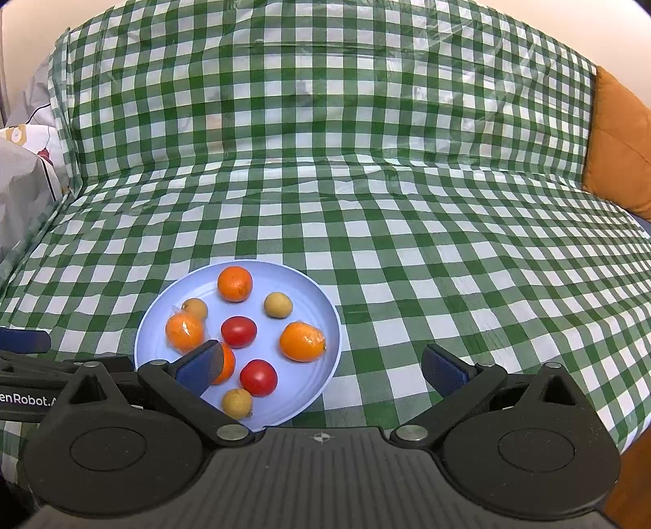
How much more depth does the spot at (520,120) have than the spot at (458,283)? Tell me briefly.
20.8 centimeters farther.
Compared to the spot at (113,458), how much farther from the lens is the spot at (108,202)? Tell me briefly.
42.7 centimeters farther.
Based on this photo, what's the distance between the spot at (520,120) and the spot at (458,283)? Tell me briefly.
Best guess: 54.6 centimeters.
Tell me the distance from the camera to the spot at (524,417). Tell me briefly.
Maybe 5.4 centimeters.
